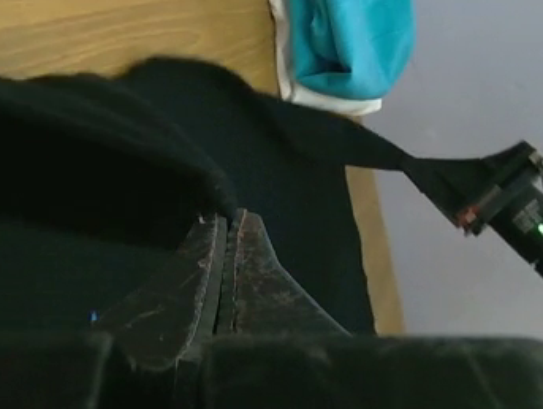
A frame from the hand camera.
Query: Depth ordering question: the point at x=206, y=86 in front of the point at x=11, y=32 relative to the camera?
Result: no
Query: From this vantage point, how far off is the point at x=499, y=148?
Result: 80.9 centimeters
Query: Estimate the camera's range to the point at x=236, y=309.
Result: 8.6 centimeters
